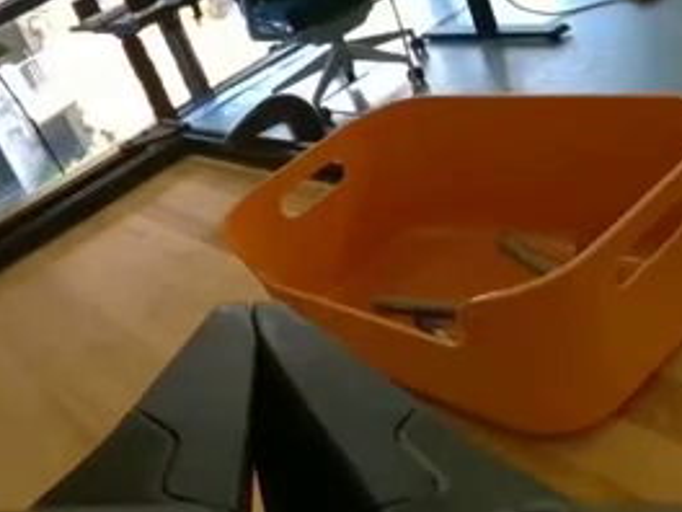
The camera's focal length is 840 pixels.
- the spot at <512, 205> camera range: 45.7 centimeters
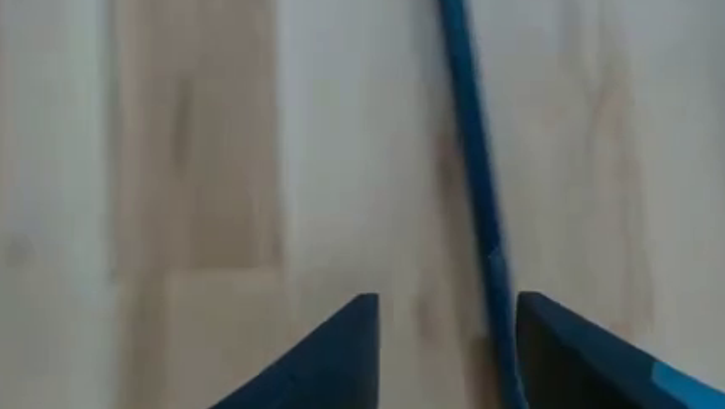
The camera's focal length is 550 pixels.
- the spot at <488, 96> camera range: 13.3 centimeters
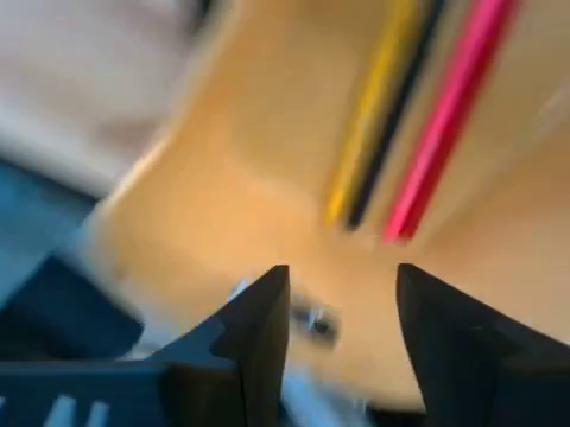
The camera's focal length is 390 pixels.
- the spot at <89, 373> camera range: 3.6 centimeters
